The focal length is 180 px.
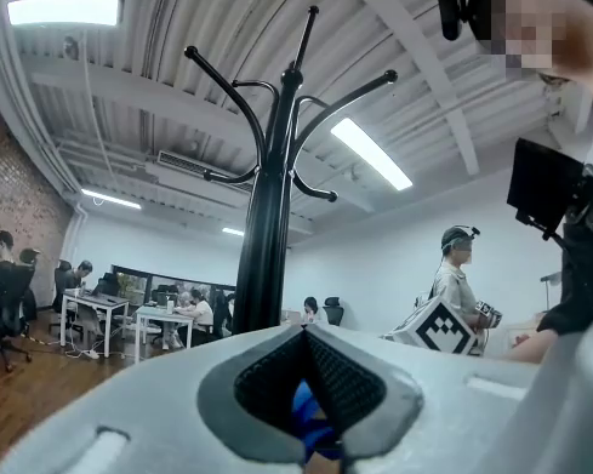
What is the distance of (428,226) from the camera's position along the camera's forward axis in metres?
2.297

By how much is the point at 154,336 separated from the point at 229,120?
403.8cm

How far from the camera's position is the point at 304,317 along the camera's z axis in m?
2.763

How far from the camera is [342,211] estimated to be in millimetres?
3738

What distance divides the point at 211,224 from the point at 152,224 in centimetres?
145.2

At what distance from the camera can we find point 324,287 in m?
3.755

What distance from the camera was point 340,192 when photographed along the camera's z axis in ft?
8.597

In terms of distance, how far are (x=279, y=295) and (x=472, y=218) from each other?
111.10 inches

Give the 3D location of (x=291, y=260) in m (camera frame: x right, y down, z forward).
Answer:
(-0.132, 0.616, 4.867)

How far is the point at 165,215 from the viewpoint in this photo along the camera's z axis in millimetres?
3921

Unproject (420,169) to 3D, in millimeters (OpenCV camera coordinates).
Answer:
(1870, -1039, 2353)

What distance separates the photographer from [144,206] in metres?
3.650

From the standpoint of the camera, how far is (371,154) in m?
1.498

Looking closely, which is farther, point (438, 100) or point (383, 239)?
point (383, 239)

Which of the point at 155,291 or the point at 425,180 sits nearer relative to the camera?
the point at 425,180

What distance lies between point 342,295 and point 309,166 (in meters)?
2.390

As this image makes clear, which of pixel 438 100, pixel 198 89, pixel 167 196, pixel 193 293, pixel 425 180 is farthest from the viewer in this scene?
pixel 167 196

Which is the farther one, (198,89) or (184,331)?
(184,331)

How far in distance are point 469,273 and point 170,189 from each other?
460.8 centimetres

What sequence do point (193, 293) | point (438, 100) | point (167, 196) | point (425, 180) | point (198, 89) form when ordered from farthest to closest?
point (167, 196)
point (193, 293)
point (425, 180)
point (198, 89)
point (438, 100)

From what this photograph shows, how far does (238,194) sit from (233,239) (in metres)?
2.282

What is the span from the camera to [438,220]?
2190 mm

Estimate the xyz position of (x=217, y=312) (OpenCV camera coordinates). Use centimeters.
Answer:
(-131.0, 124.2, 279.6)
